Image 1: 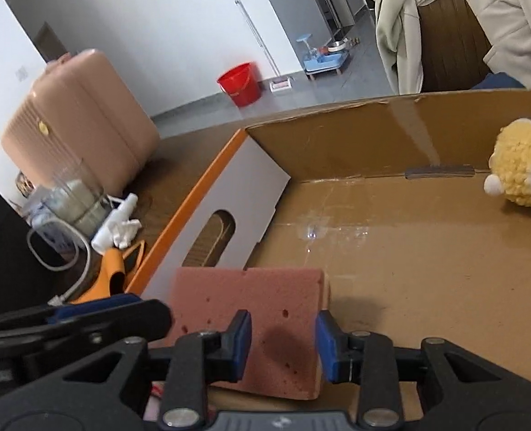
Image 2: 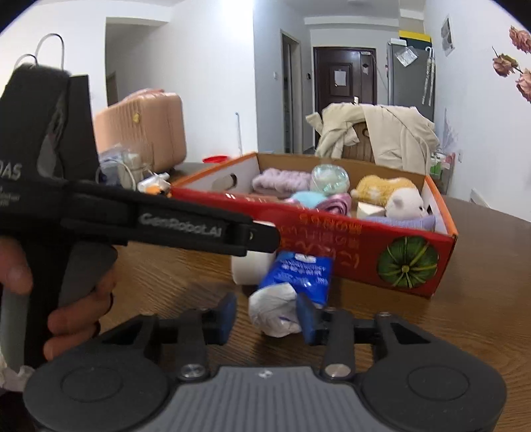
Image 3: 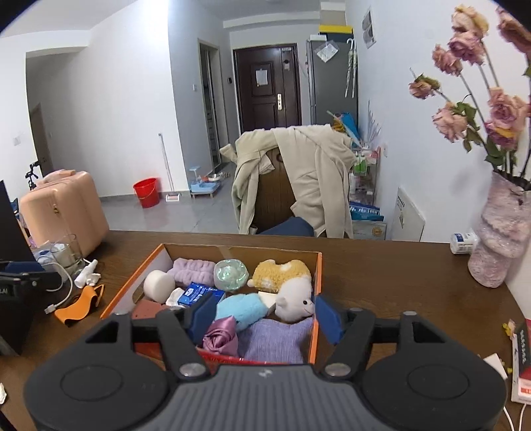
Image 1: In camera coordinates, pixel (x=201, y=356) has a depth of 3.3 in.
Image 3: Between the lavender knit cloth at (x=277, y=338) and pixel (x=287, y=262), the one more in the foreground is the lavender knit cloth at (x=277, y=338).
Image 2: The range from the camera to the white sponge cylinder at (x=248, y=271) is 8.3 in.
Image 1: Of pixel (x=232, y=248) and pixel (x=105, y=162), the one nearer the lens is pixel (x=232, y=248).
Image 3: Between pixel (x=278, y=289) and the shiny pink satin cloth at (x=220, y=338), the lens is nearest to the shiny pink satin cloth at (x=220, y=338).
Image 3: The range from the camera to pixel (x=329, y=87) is 92.5 in.
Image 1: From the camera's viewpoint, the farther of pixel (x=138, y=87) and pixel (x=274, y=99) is pixel (x=138, y=87).
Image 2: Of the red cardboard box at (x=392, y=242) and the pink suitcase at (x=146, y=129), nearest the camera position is the red cardboard box.
